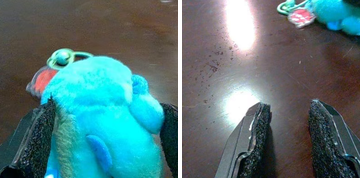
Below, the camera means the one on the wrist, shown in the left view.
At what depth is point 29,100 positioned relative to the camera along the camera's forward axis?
13.5 centimetres

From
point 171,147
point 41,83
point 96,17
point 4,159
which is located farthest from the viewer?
point 96,17

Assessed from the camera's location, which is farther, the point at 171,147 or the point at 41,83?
the point at 41,83

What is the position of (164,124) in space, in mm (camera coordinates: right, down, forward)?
(40, 19, 97)

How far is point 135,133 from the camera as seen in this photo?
0.308 feet

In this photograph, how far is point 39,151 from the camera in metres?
0.08

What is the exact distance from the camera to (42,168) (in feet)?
0.26

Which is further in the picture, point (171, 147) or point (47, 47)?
point (47, 47)

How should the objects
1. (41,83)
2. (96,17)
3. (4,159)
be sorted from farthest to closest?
(96,17), (41,83), (4,159)

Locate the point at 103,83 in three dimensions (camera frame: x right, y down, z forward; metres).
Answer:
(0.008, -0.003, 0.100)

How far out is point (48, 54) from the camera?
0.16 metres

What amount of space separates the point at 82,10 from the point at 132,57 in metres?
0.09

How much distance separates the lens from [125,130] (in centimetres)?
9.4

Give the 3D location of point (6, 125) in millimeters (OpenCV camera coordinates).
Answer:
(-56, 25, 124)

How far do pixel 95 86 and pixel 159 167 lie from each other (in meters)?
0.05

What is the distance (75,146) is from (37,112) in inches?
1.04

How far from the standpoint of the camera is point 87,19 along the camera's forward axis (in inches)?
7.45

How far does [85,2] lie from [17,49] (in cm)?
9.9

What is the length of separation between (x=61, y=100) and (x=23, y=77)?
5.9cm

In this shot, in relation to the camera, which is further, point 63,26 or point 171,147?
point 63,26

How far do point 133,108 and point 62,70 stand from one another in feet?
0.16

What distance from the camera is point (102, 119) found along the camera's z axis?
0.10 meters

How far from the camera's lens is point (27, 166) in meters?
0.07
